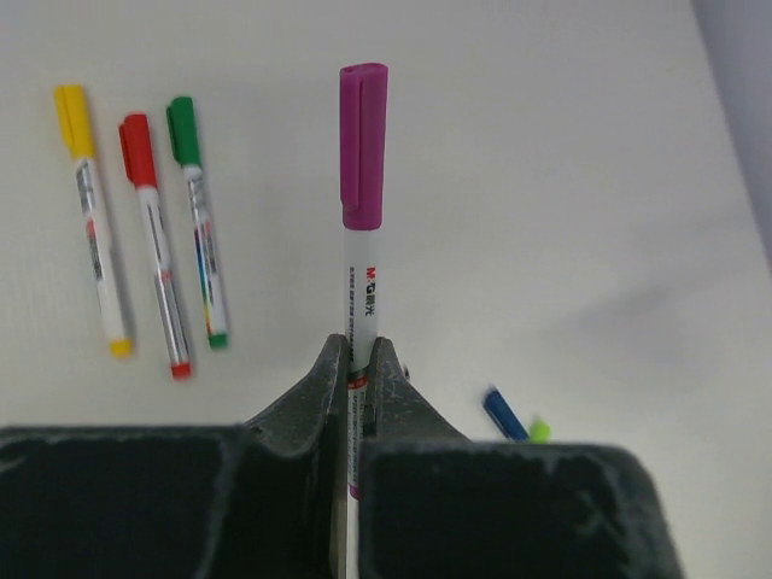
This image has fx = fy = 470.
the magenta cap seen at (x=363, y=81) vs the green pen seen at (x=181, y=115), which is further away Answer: The green pen
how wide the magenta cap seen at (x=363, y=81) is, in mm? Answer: 11 millimetres
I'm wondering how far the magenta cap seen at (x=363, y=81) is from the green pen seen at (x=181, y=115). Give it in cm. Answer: 19 centimetres
